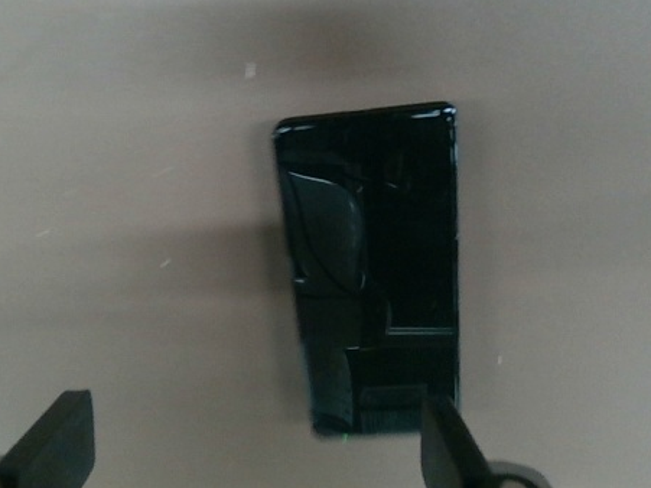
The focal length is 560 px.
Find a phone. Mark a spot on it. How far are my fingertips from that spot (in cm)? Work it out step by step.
Where the fingertips would meet: at (262, 407), depth ~ 16.4 cm
Phone: at (368, 176), depth ~ 22.4 cm
Forward = object depth - fingertip depth = 22.4 - 16.4 = 6.0 cm
Right of the fingertips ~ 3.8 cm
Down from the fingertips ~ -7.1 cm
Total distance = sqrt(forward**2 + right**2 + down**2) = sqrt(6.0**2 + 3.8**2 + (-7.1)**2) = 10.0 cm
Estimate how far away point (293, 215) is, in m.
0.231
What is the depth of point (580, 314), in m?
0.254
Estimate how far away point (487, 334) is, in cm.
25.9
